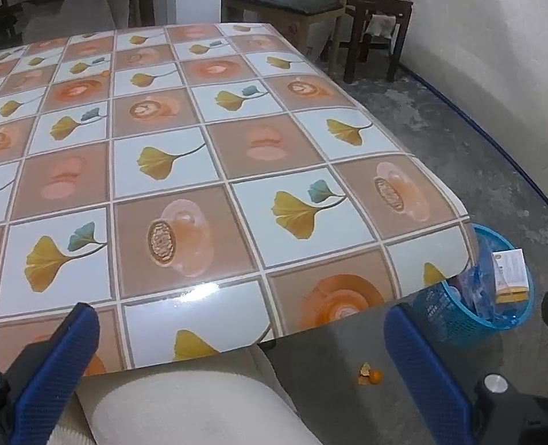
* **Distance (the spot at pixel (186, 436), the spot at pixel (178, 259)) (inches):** 4.8
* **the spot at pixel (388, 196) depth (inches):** 12.3
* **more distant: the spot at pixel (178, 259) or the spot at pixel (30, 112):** spot at pixel (30, 112)
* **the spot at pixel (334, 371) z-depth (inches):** 26.5
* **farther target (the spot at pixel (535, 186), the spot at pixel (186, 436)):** spot at pixel (535, 186)
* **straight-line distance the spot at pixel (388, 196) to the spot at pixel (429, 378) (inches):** 9.8
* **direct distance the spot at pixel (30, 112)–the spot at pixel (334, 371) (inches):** 27.5
